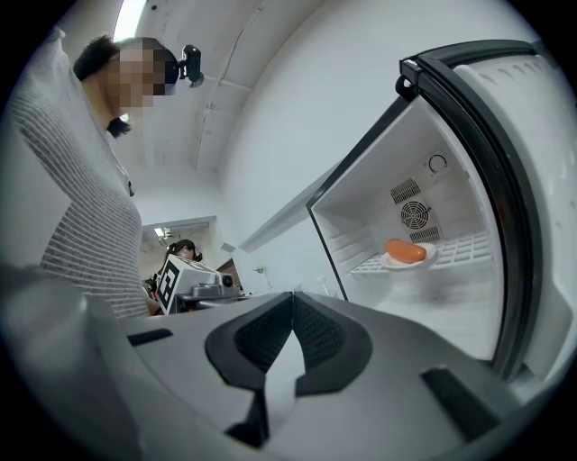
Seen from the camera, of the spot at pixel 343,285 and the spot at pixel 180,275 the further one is the spot at pixel 343,285.
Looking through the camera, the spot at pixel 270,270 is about 6ft away.
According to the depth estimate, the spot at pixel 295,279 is 5ft from the camera.
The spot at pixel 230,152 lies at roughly 6ft from the camera.
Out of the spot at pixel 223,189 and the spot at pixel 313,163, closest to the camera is the spot at pixel 313,163.
